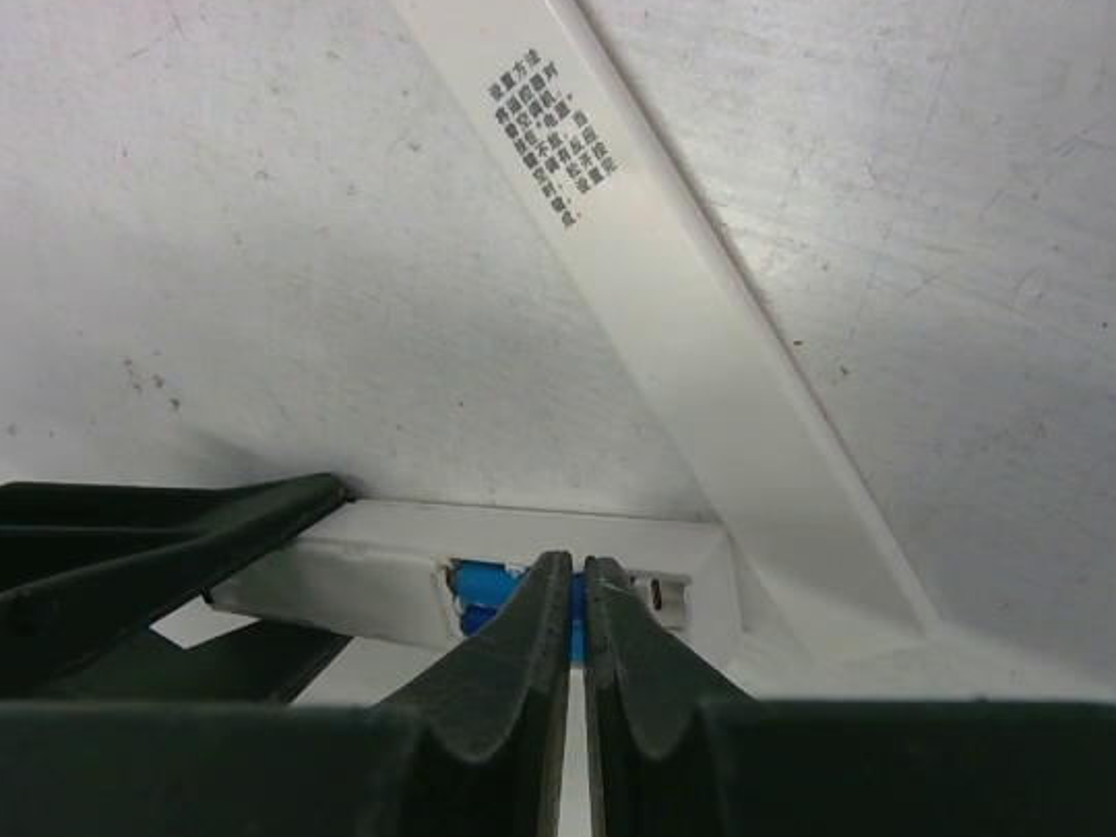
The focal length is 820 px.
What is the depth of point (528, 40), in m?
0.134
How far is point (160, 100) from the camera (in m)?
0.182
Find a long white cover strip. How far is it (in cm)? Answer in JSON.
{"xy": [509, 42], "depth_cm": 13.5}
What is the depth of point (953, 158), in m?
0.117
